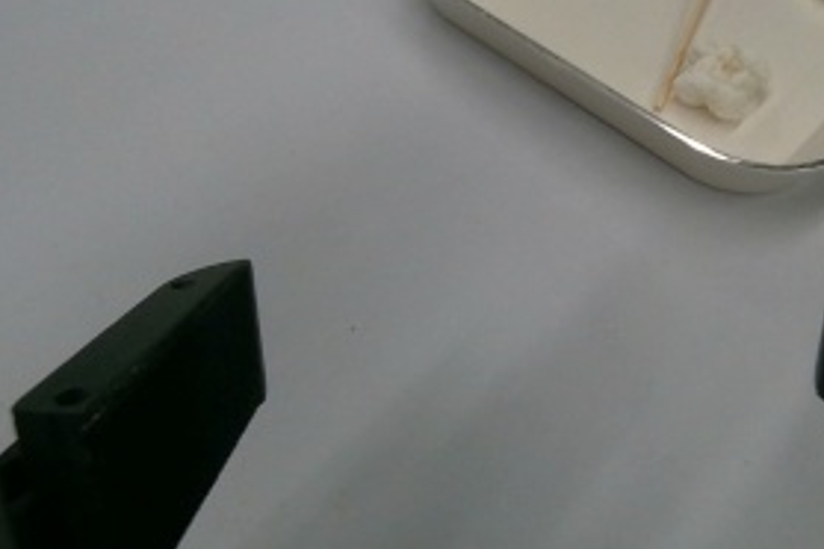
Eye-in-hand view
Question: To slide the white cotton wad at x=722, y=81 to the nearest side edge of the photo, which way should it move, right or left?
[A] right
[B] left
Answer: [A]

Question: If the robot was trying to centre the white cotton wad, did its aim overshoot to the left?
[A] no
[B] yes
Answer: [B]

